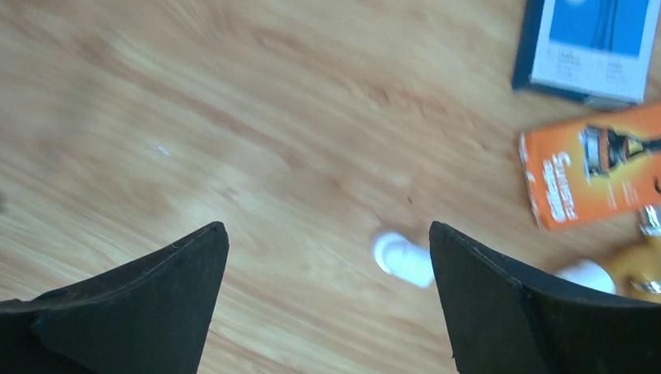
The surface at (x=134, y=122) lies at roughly 34.1 centimeters from the camera.
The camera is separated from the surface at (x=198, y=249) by 11.7 centimeters.
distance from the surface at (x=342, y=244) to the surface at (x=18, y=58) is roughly 37.1 centimeters
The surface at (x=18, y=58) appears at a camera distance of 33.6 centimeters.
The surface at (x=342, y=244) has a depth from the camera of 35.2 centimeters.
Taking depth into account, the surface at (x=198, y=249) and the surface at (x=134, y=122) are 28.4 centimeters apart.
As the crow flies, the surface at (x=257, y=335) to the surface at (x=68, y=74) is 32.3 centimeters.
